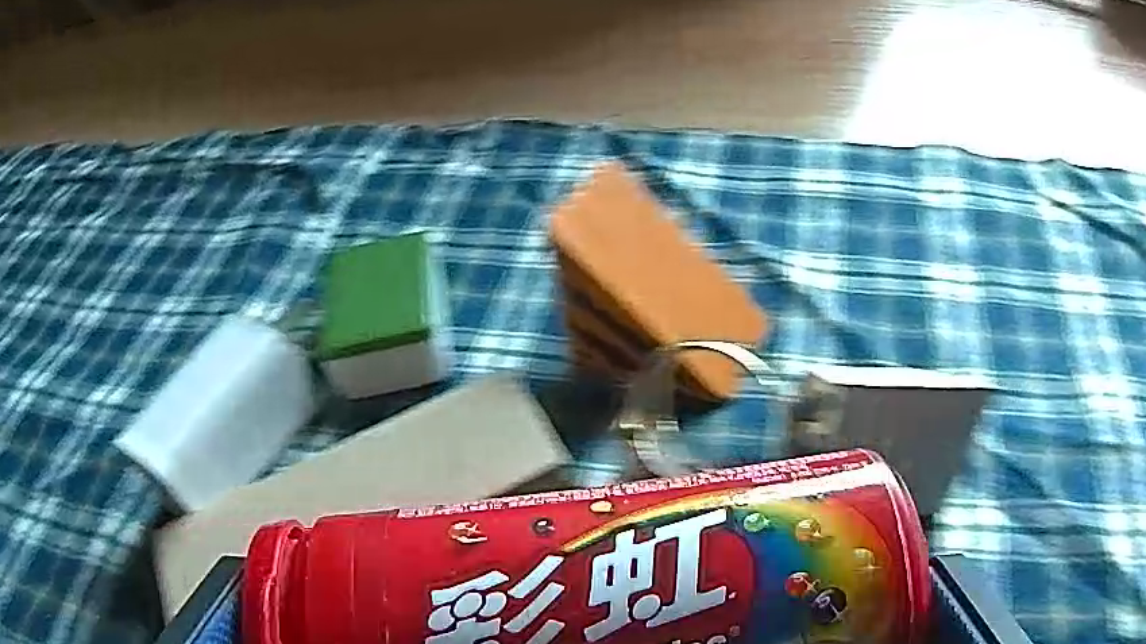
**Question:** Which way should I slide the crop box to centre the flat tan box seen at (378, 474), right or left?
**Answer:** Left.

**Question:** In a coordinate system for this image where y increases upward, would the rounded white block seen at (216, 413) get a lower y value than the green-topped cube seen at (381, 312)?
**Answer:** Yes.

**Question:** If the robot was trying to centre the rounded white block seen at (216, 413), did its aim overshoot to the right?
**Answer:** Yes.

